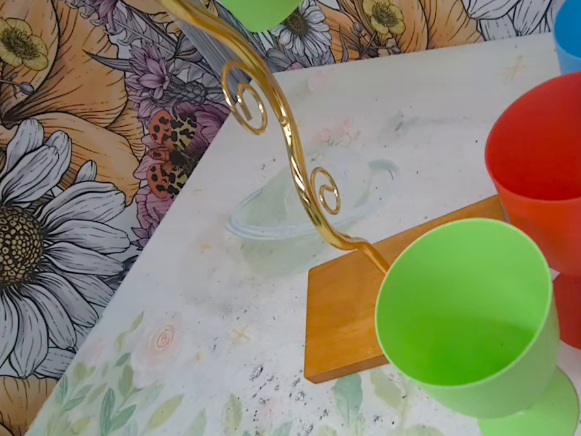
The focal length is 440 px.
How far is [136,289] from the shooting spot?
0.722m

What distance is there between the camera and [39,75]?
75.2cm

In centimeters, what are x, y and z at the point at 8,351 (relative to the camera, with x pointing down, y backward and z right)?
(18.7, -72.6, -39.3)

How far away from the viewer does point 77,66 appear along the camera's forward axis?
0.783 m

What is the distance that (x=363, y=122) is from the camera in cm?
61.4

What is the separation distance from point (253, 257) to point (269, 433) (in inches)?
8.96

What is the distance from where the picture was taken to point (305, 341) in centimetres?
45.5

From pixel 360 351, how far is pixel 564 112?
9.71 inches

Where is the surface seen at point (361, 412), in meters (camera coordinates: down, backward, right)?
(0.161, -0.366, 0.061)

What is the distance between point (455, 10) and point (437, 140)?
185mm

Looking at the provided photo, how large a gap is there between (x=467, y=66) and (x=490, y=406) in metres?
0.470

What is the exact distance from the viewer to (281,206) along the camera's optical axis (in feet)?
2.025

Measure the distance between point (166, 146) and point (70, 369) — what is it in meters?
0.374

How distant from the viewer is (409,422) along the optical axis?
13.06 inches

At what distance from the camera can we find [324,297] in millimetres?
444

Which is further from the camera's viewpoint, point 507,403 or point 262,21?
point 262,21

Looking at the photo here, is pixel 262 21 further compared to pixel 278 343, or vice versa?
pixel 278 343

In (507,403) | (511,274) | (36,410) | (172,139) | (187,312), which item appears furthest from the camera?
(172,139)

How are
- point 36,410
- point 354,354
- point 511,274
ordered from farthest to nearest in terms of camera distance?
point 36,410 > point 354,354 > point 511,274

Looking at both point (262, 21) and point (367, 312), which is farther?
point (367, 312)

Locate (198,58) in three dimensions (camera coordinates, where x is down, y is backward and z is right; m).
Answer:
(-0.256, -0.903, -0.149)

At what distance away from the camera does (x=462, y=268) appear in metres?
0.222

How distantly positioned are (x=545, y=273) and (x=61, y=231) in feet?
2.438
